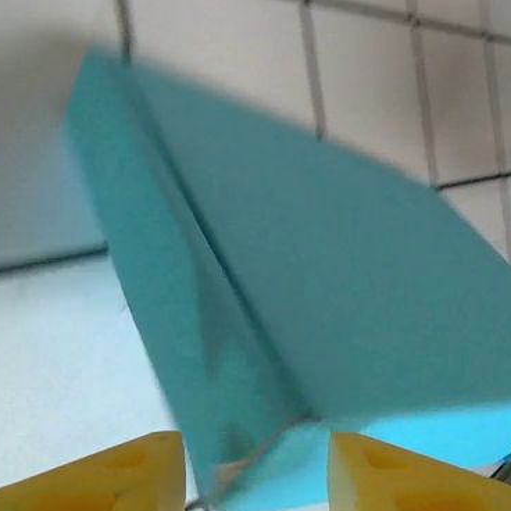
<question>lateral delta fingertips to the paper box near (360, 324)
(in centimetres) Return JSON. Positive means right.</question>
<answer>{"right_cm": 2.5}</answer>
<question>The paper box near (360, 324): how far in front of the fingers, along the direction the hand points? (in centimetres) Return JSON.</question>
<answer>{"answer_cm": 3.9}</answer>
